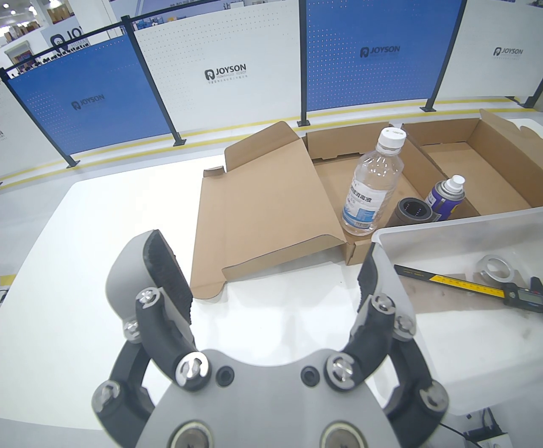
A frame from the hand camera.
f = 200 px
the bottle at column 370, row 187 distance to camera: 28.9 centimeters.
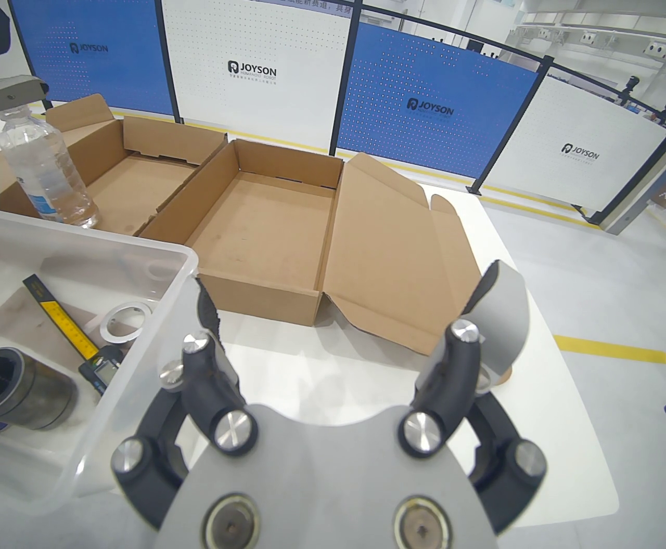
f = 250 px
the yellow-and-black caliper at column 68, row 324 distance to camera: 24.5 centimeters.
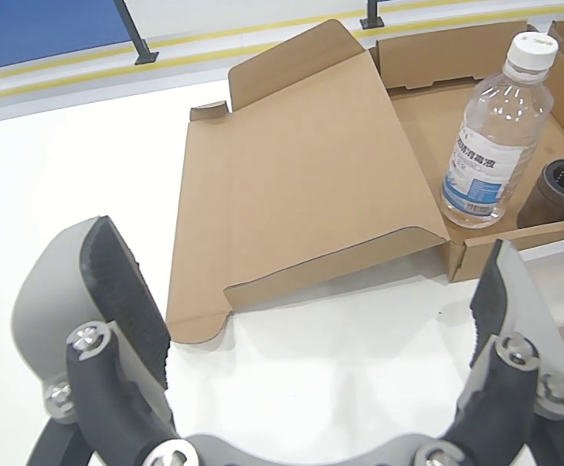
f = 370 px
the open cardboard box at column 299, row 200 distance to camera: 38.2 centimeters.
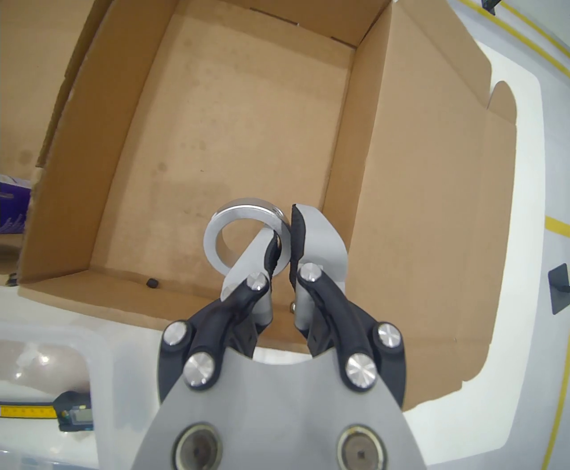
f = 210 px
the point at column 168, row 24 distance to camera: 20.4 centimeters.
